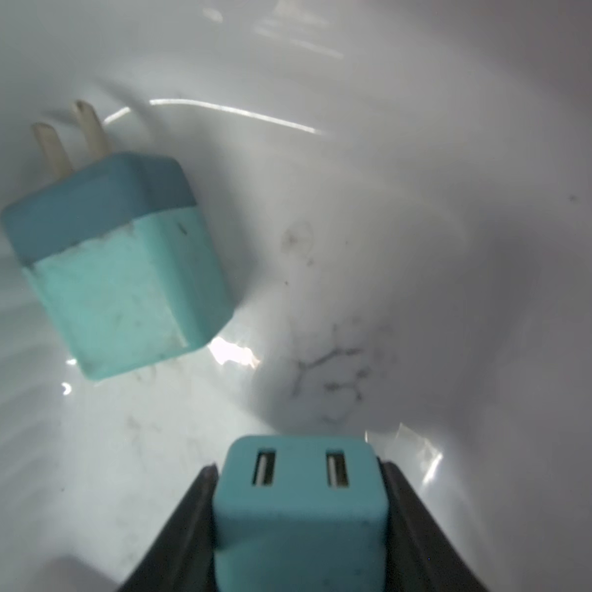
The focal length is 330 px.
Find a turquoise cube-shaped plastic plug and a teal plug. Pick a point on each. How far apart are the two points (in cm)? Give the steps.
Turquoise cube-shaped plastic plug: pixel (301, 502), depth ≈ 7.1 cm
Teal plug: pixel (107, 235), depth ≈ 7.5 cm
Offset across the image ≈ 6.9 cm
Depth offset = 7.5 − 7.1 = 0.4 cm
Total distance = √(offset across the image² + depth offset²) = √(6.9² + 0.4²) = 6.9 cm
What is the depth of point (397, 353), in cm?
10.4
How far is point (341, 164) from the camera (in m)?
0.086
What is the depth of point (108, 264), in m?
0.078
